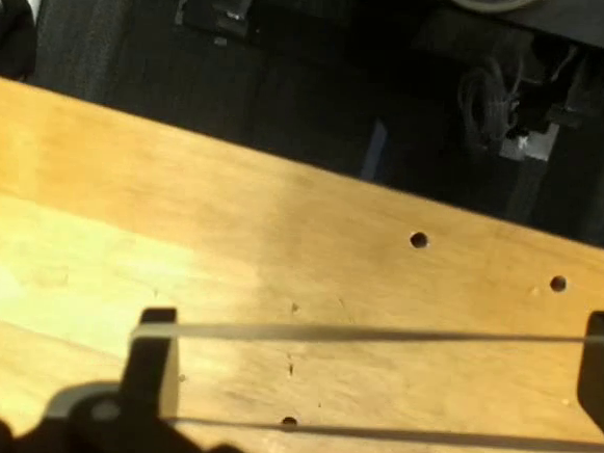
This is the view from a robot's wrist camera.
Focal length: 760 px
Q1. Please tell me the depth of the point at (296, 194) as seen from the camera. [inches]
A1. 17.7

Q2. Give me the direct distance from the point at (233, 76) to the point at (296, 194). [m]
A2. 1.009

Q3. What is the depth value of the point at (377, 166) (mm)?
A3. 1412

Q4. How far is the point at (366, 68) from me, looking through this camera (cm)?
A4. 139.5

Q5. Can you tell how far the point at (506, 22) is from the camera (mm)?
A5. 456

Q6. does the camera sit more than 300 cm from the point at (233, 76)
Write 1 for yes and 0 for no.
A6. 0

